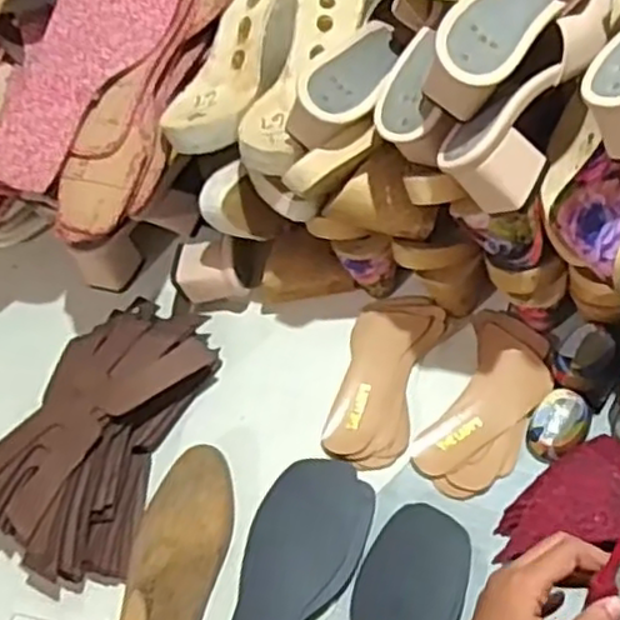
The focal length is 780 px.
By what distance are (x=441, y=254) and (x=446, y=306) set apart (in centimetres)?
7.1

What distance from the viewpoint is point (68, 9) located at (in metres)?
0.76

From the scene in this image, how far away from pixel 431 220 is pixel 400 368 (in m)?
0.15

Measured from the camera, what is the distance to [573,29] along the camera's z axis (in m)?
0.55

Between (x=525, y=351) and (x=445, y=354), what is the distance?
0.265 ft

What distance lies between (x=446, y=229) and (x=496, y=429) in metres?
0.19

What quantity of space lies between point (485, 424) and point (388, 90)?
0.31 meters

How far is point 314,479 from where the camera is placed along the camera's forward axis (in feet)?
2.28

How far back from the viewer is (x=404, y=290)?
0.80 m

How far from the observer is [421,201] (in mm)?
616

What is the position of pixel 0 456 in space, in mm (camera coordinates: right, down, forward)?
(-253, 126, 729)

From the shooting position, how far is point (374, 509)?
67.5 centimetres

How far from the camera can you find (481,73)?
0.52 meters

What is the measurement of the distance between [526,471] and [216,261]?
35.9 cm

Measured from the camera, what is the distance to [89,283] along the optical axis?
2.865ft

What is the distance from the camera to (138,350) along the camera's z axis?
29.92 inches

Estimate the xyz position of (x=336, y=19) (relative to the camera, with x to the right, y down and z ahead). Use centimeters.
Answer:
(3.0, -26.7, 73.6)

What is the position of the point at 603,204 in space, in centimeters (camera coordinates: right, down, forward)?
(22.1, -8.0, 56.1)
